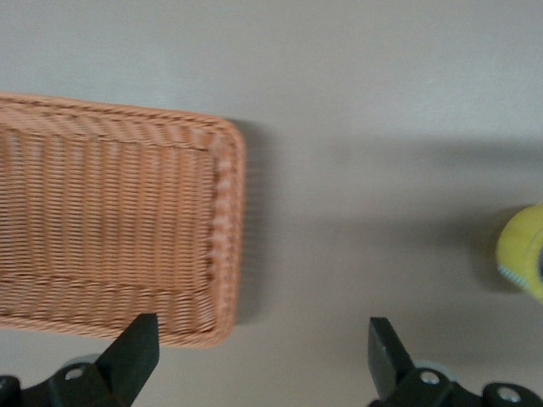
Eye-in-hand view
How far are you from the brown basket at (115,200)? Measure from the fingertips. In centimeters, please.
About 31.5 centimeters straight-line.

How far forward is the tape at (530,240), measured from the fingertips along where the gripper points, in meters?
Close to 0.213 meters.

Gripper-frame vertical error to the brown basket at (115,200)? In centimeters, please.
It's 4.0 centimeters up.

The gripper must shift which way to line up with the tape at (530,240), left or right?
Right, as far as I can tell.

